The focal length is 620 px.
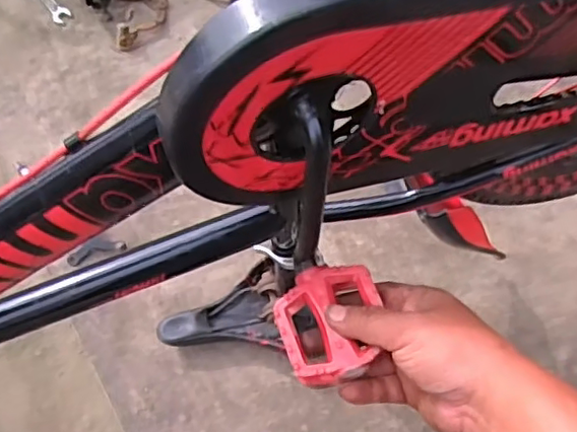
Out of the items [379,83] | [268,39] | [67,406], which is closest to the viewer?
[268,39]

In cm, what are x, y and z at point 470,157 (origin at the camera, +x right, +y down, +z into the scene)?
(15.4, -4.7, 54.5)

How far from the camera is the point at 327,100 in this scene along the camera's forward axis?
0.374 meters

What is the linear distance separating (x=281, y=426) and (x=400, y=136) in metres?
0.457

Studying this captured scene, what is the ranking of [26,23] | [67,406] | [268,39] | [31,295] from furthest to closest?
[26,23] → [67,406] → [31,295] → [268,39]

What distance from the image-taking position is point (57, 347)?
759 mm

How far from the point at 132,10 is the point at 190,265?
555mm

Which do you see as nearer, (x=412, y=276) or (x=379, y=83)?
(x=379, y=83)

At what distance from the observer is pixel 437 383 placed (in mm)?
360

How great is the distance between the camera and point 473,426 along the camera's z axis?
0.360m

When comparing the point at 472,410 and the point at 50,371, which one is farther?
the point at 50,371

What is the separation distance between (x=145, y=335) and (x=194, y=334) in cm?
7.5

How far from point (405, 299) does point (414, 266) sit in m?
0.434

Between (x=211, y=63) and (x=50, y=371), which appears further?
(x=50, y=371)

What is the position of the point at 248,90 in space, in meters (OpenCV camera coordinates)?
(-0.020, -0.060, 0.316)

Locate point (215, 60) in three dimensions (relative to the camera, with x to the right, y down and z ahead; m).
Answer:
(-0.034, -0.070, 0.297)

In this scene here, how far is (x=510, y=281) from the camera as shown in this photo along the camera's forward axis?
829mm

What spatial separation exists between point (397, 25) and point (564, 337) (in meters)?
0.626

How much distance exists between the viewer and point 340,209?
52.2cm

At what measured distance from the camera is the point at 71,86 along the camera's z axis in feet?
2.989

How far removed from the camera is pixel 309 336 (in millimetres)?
435

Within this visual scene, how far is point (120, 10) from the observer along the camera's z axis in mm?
956

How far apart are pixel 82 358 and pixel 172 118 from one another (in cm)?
53.4
